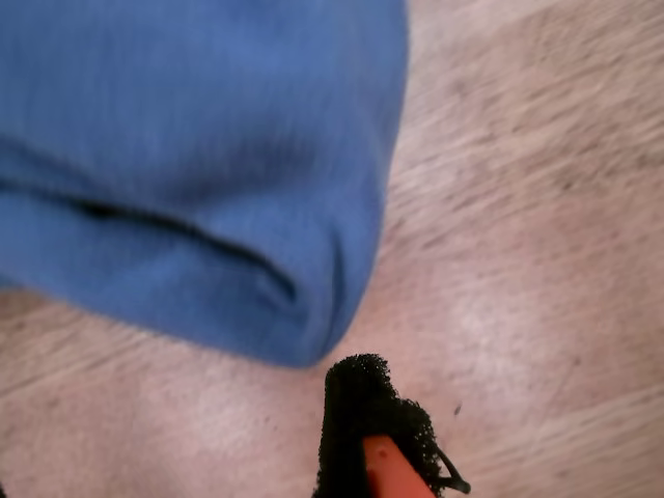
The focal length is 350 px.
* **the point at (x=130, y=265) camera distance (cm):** 13
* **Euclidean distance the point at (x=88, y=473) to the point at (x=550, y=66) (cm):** 25
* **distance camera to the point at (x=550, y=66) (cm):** 13
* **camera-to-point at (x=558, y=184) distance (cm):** 13
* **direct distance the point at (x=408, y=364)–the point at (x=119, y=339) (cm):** 12
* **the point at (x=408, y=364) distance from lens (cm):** 14
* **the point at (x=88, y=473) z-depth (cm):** 15
